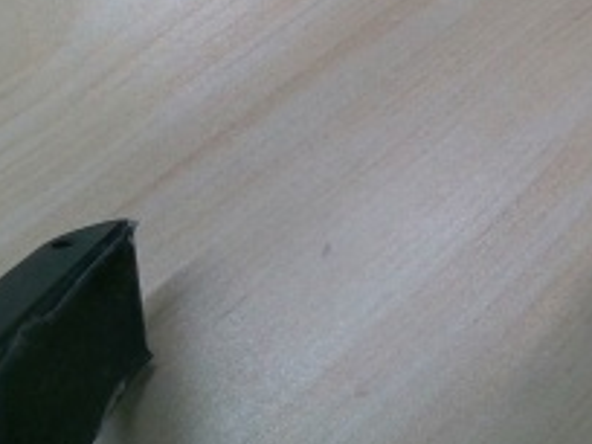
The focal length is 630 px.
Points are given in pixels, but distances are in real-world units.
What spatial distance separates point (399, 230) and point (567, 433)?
0.043m

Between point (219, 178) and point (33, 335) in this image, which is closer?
point (33, 335)

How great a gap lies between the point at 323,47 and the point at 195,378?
0.072 metres

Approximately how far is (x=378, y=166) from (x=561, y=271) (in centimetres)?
3.8

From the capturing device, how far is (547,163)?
11.6cm

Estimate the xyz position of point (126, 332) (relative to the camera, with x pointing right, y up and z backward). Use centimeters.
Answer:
(-2.2, -1.5, -8.6)

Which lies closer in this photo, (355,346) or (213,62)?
(355,346)

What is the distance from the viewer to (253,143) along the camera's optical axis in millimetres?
123

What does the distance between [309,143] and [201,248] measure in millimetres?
29

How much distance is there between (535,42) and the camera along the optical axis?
0.129m

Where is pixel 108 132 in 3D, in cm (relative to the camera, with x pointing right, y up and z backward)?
(-3.6, 1.8, -12.7)

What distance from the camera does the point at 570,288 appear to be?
0.105 metres

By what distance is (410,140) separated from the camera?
4.76 inches

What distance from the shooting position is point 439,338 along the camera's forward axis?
10.3 cm

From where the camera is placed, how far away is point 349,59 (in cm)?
13.0

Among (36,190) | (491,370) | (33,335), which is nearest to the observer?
(33,335)

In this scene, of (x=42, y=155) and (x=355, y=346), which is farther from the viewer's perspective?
(x=42, y=155)

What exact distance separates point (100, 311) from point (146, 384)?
3.0cm

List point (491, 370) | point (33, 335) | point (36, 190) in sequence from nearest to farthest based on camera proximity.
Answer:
point (33, 335) → point (491, 370) → point (36, 190)

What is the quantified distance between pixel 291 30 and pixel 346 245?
5.2 cm

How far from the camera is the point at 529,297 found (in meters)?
0.105

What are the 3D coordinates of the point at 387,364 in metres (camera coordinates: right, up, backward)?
(0.015, -0.023, -0.102)

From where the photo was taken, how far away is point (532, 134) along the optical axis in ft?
0.391
